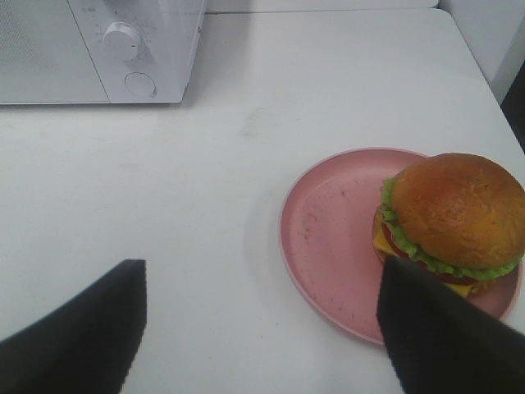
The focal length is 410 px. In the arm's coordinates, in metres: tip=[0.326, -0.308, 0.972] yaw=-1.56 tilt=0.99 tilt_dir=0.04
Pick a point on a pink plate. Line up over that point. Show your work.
Pink plate: pixel (328, 231)
Going straight down, the gripper lands: below the picture
Gap right in the picture: about 0.063 m
Gap up in the picture: about 0.149 m
Picture right, in the arm's axes = (cos(yaw), sin(yaw)) = (cos(-1.56), sin(-1.56)) = (0.011, -1.000)
Picture up, in the arm's axes = (-sin(yaw), cos(yaw)) = (1.000, 0.011)
Move = gap right * picture right + gap up * picture up = 0.063 * (0.011, -1.000) + 0.149 * (1.000, 0.011) = (0.150, -0.061) m
Target = tip + move = (0.326, -0.308) + (0.150, -0.061) = (0.476, -0.369) m
Distance to move = sqrt(0.150^2 + (-0.061)^2) = 0.162 m
Lined up to begin with (within 0.02 m)? 0.162 >= 0.02, so no
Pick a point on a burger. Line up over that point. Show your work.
Burger: pixel (451, 222)
Going straight down, the gripper lands: below the picture
Gap right in the picture: about 0.142 m
Gap up in the picture: about 0.109 m
Picture right, in the arm's axes = (cos(yaw), sin(yaw)) = (cos(-1.56), sin(-1.56)) = (0.011, -1.000)
Picture up, in the arm's axes = (-sin(yaw), cos(yaw)) = (1.000, 0.011)
Move = gap right * picture right + gap up * picture up = 0.142 * (0.011, -1.000) + 0.109 * (1.000, 0.011) = (0.111, -0.141) m
Target = tip + move = (0.326, -0.308) + (0.111, -0.141) = (0.437, -0.449) m
Distance to move = sqrt(0.111^2 + (-0.141)^2) = 0.179 m
Lined up to begin with (within 0.02 m)? 0.179 >= 0.02, so no
